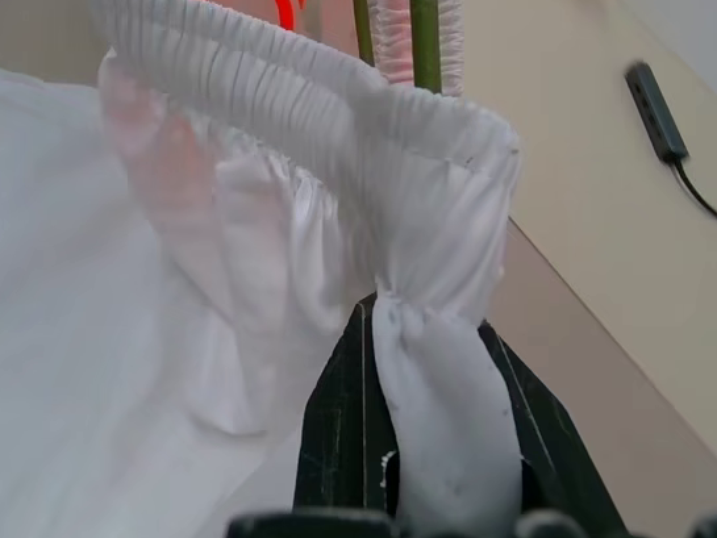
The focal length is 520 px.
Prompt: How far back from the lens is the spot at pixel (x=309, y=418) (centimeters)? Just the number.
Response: 6.7

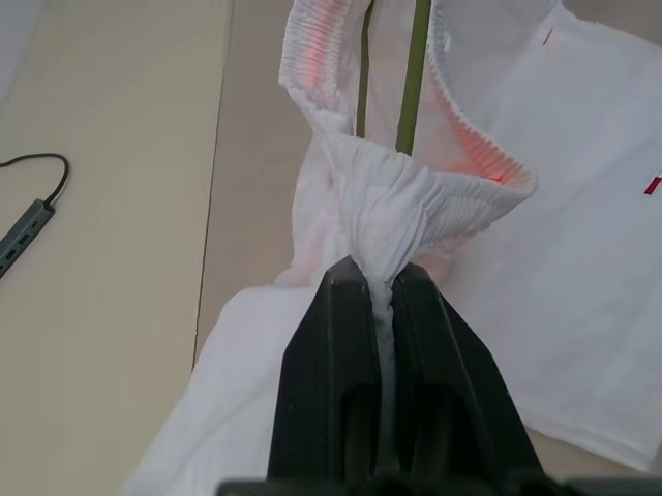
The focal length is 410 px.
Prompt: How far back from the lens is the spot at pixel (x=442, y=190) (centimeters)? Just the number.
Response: 8.6

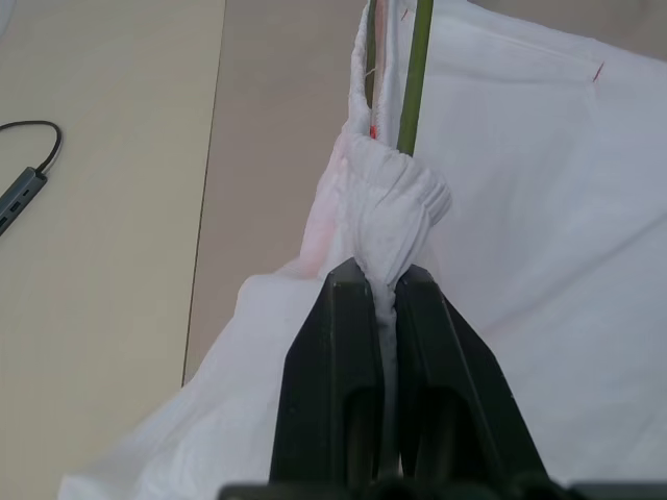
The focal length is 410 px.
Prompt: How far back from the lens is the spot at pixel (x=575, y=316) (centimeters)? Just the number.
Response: 21.7

